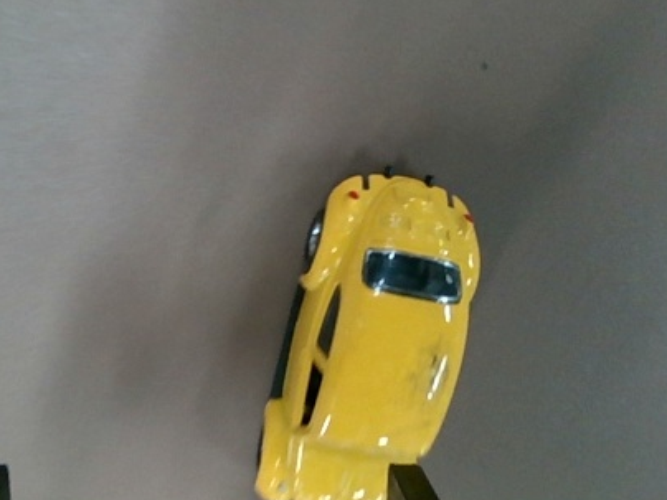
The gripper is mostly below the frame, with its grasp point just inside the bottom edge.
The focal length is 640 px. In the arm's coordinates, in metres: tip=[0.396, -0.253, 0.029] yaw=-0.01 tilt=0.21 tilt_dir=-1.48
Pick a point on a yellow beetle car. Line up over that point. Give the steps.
Yellow beetle car: at (377, 325)
Going straight down, the gripper lands at: (205, 389)
Gap right in the image ≈ 0.047 m
Gap up in the image ≈ 0.036 m
Image right, in the arm's axes = (cos(yaw), sin(yaw)) = (cos(-0.01), sin(-0.01)) = (1.000, -0.010)
Image up, in the arm's axes = (-sin(yaw), cos(yaw)) = (0.010, 1.000)
Move = gap right × image right + gap up × image up = 0.047 × (1.000, -0.010) + 0.036 × (0.010, 1.000) = (0.047, 0.036) m
New position = tip + move = (0.396, -0.253) + (0.047, 0.036) = (0.443, -0.217) m
Distance to move = √(0.047² + 0.036²) = 0.059 m
Lined up before the move (within 0.02 m)? 0.059 ≥ 0.02, so no
